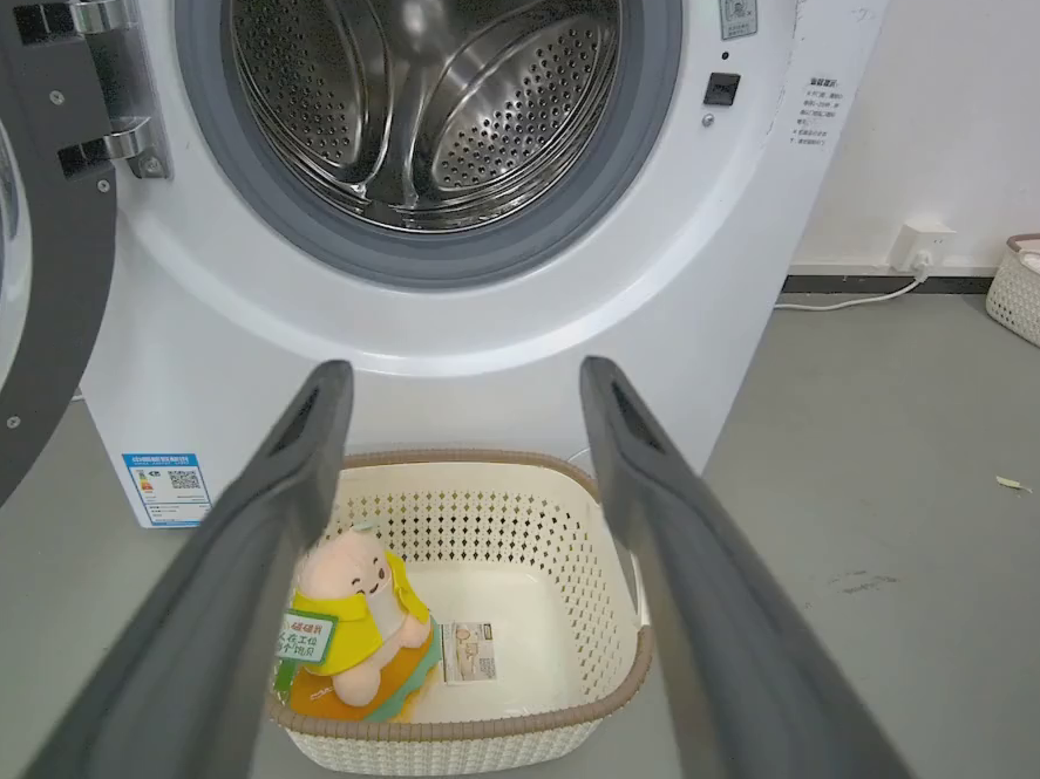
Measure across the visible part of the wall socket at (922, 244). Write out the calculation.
Real span: about 11.7 cm
Opposite edges: (908, 272), (936, 218)
Apparent span = sqrt((936 - 908)^2 + (272 - 218)^2) = 61 px
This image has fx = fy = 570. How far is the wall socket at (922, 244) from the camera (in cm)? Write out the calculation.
Distance from the camera = focal length * real span / apparent span = 570 * 11.7 / 61 = 109.3 cm
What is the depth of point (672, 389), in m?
0.543
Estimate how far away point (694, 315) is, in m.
0.494
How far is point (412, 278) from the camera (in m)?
0.475
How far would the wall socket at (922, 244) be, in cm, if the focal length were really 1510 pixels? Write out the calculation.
Distance from the camera = focal length * real span / apparent span = 1510 * 11.7 / 61 = 289.6 cm
